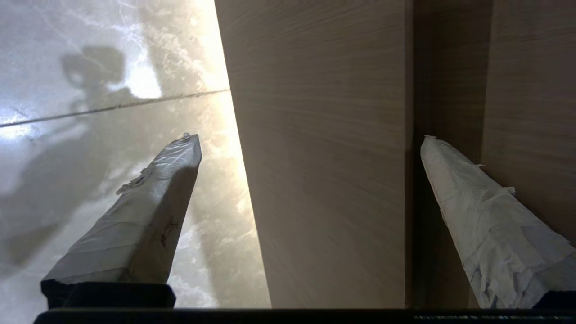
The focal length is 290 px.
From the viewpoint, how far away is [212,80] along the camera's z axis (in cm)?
52.9

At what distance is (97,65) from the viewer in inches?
17.48

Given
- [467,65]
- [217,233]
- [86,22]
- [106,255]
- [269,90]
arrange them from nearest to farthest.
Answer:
[106,255], [467,65], [269,90], [86,22], [217,233]

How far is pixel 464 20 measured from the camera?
3.96 inches

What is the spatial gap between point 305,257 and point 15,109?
18.64 inches

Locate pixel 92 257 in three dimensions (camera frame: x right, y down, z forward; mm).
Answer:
(-46, 22, 68)

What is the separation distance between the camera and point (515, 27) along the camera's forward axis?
0.289ft

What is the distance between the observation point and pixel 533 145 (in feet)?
0.301

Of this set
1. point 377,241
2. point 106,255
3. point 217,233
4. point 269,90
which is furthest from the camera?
point 217,233

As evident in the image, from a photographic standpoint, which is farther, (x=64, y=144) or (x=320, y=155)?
(x=64, y=144)

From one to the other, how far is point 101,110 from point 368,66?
1.557 ft

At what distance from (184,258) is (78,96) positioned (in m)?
0.340

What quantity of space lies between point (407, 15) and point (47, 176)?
1.793 ft

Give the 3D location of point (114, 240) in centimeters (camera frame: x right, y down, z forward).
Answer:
(-4.3, 1.9, 7.2)

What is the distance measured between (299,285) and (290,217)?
0.227ft

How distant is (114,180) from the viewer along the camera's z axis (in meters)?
0.486

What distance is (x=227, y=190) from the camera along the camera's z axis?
1.922 feet

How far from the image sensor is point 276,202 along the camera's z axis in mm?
258

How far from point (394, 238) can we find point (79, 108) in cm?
50.1

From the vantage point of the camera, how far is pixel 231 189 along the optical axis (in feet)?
1.935

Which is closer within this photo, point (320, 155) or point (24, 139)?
point (320, 155)

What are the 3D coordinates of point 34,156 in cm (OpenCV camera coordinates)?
(-38.7, -1.0, 43.7)

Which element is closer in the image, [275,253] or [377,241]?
[377,241]
